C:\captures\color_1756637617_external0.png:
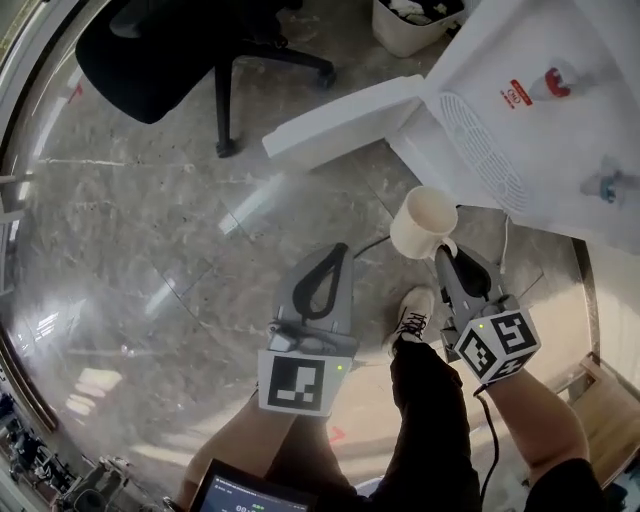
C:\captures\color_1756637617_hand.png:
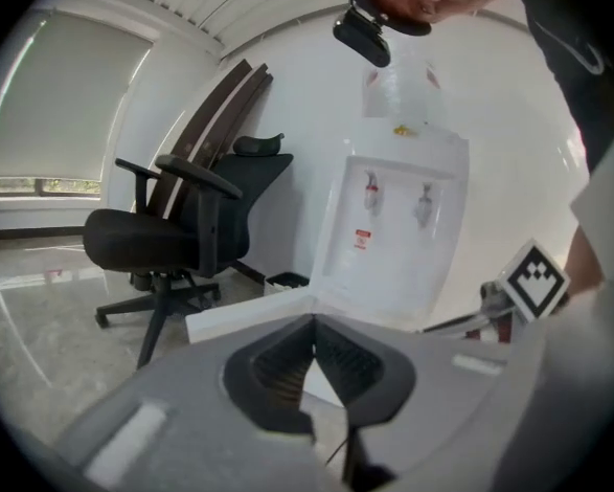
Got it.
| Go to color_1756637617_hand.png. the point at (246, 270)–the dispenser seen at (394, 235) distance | 106.6 centimeters |
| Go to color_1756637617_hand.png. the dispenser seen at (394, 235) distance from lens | 31.4 centimeters |
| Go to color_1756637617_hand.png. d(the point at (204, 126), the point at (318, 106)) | 72.0 centimeters |
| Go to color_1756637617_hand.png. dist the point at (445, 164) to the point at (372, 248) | 22.9 centimeters |
